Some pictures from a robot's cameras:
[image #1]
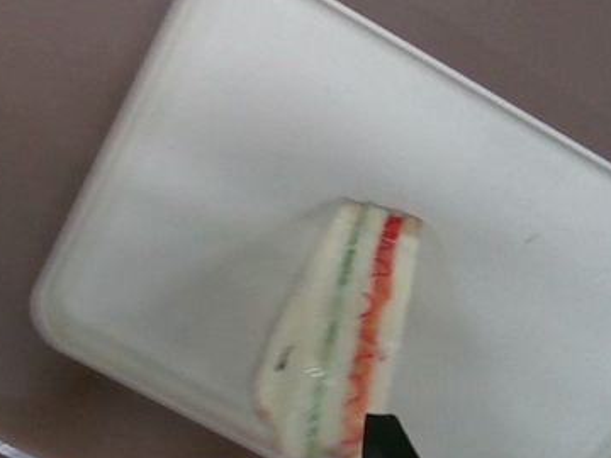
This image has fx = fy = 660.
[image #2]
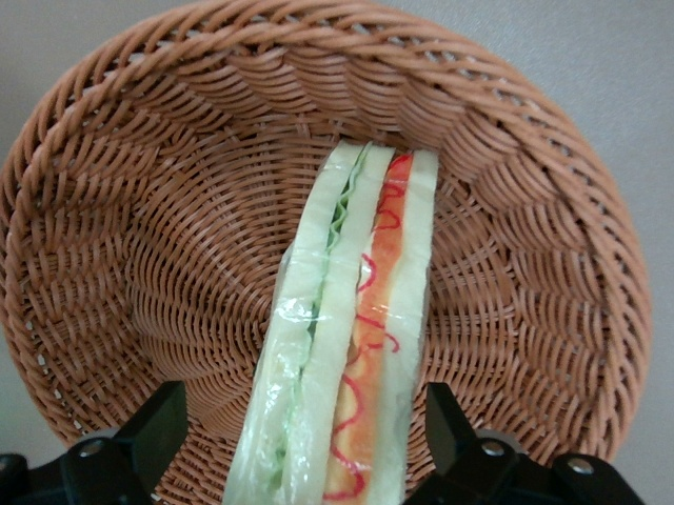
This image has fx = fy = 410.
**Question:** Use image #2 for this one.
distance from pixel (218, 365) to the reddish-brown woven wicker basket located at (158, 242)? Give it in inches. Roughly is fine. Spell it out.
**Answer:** three inches

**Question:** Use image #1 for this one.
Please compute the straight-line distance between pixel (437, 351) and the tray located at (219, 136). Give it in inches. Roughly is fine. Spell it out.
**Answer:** seven inches

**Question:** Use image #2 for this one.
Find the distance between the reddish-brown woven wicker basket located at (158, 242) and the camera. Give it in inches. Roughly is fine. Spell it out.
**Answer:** nine inches

